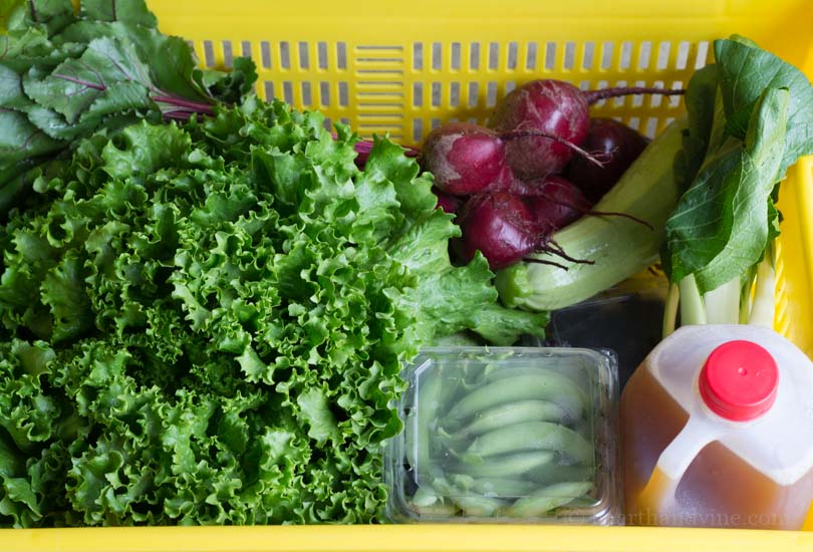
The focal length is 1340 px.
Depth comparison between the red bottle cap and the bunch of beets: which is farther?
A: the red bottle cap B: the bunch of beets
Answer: B
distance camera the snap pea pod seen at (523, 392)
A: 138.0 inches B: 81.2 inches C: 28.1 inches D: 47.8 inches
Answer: C
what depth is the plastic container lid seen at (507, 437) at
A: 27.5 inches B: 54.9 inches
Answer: A
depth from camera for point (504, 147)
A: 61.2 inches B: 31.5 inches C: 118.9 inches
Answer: B
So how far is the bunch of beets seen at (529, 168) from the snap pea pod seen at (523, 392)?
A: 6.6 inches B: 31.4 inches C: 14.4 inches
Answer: A
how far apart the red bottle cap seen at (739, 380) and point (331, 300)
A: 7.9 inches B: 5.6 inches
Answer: A
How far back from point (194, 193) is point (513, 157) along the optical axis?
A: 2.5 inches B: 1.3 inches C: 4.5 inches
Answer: C
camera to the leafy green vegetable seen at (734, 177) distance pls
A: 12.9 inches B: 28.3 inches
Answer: B
